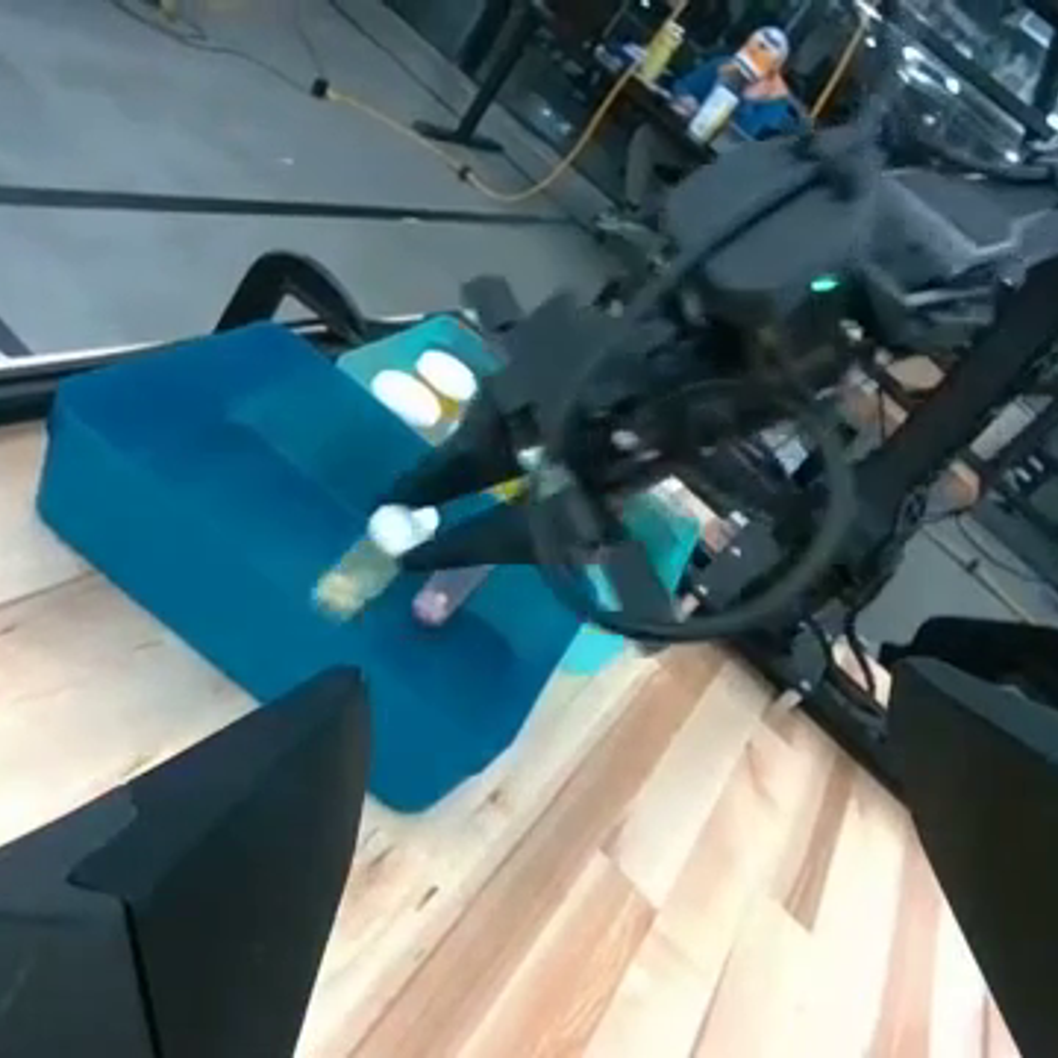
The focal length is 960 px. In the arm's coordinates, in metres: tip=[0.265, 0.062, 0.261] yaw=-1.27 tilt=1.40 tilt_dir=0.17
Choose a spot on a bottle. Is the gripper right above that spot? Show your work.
Bottle: at (360, 565)
Going straight down, the gripper lands: below the picture
Error right in the picture ≈ 0.024 m
Error up in the picture ≈ 0.287 m
Picture right, in the arm's axes = (cos(yaw), sin(yaw)) = (cos(-1.27), sin(-1.27)) = (0.296, -0.955)
Picture up, in the arm's axes = (-sin(yaw), cos(yaw)) = (0.955, 0.296)
Move = error right × picture right + error up × picture up = 0.024 × (0.296, -0.955) + 0.287 × (0.955, 0.296) = (0.281, 0.062) m
Goal = tip + move = (0.265, 0.062) + (0.281, 0.062) = (0.546, 0.124) m
Distance to move = √(0.281² + 0.062²) = 0.288 m
Lined up (within 0.02 m)? 0.288 ≥ 0.02, so no
